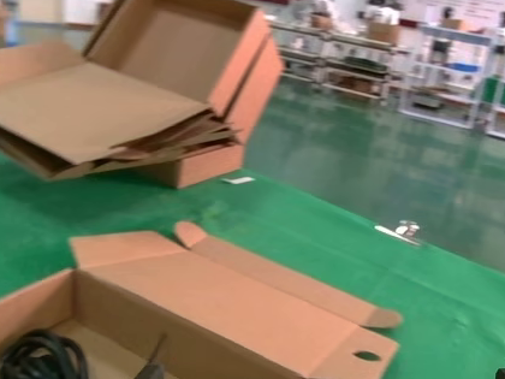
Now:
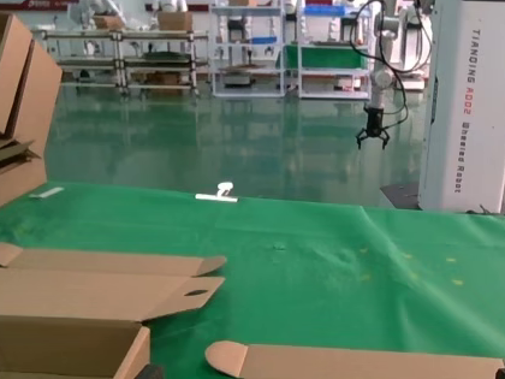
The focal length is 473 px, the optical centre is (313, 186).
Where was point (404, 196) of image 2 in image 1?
out of view
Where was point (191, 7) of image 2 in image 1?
[402, 22]
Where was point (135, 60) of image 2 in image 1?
[335, 62]
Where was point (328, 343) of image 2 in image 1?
out of view
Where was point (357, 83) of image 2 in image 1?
out of view
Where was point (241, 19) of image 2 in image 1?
[447, 42]
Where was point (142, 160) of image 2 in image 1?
[317, 157]
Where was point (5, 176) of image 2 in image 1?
[209, 155]
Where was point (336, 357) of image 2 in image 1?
out of view
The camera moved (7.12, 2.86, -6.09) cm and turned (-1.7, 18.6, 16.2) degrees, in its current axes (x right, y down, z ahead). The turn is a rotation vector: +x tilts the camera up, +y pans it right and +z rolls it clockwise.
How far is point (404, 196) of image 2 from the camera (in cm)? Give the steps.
Same point in image 1: out of view, so can't triangulate
Estimated depth ≈ 199.0 cm
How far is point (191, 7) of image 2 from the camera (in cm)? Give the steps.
Same point in image 1: (402, 22)
Lens distortion: small
With the camera's turn undone = (402, 22) rotated by (1.7, -18.6, -16.2) degrees = (197, 8)
Parallax in x = 197 - 191 = 6 px, too small to triangulate
Estimated depth ≈ 568.4 cm
